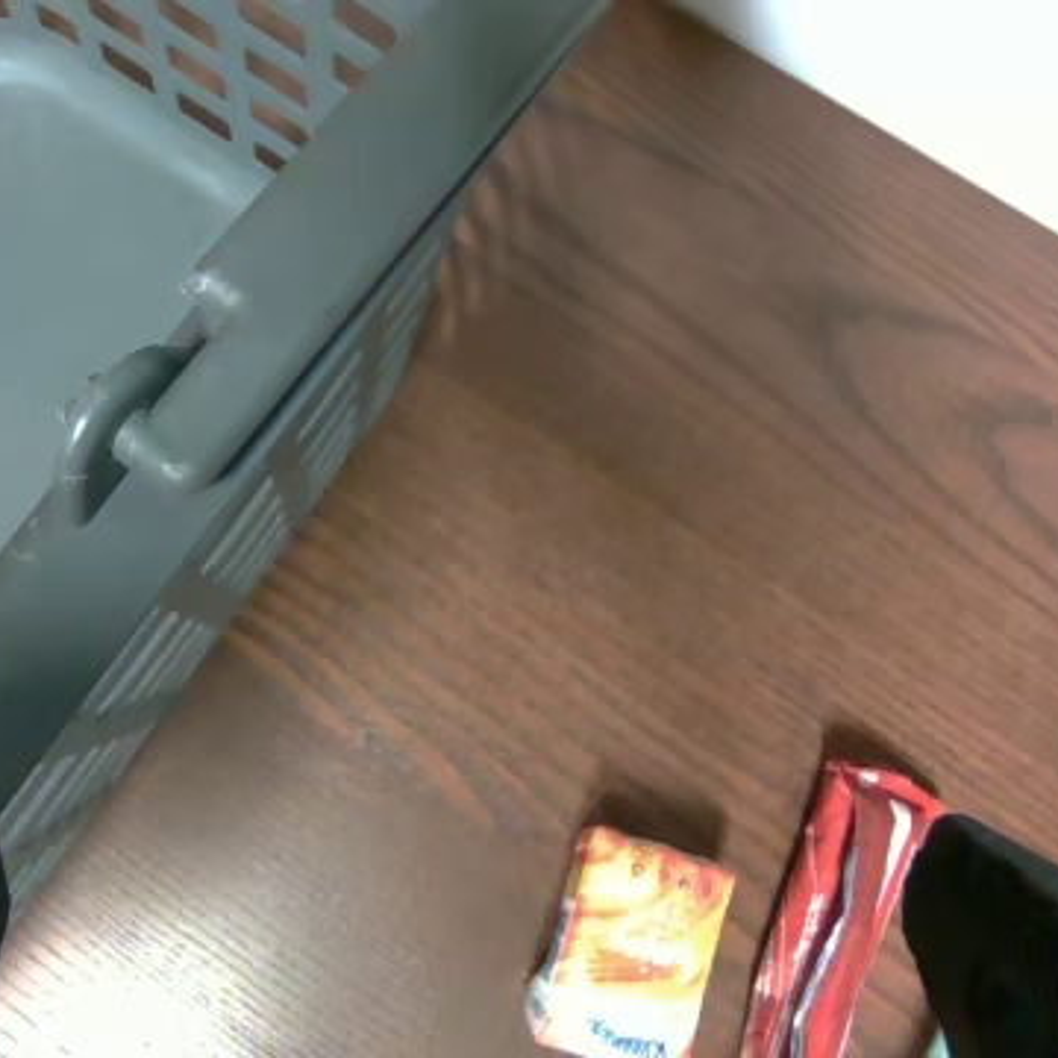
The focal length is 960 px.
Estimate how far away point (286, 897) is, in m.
0.35
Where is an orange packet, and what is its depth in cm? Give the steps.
Position in the image: (621, 983)
Endpoints: (560, 931), (706, 977)
Apparent span = √((706 − 560)² + (977 − 931)²) = 153 px
Actual span ≈ 5.2 cm
Distance = focal length × actual span / apparent span = 960 × 5.2 / 153 = 32.6 cm
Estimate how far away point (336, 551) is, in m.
0.38
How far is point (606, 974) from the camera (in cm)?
32.2
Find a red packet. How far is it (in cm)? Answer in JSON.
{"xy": [874, 812], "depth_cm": 34.7}
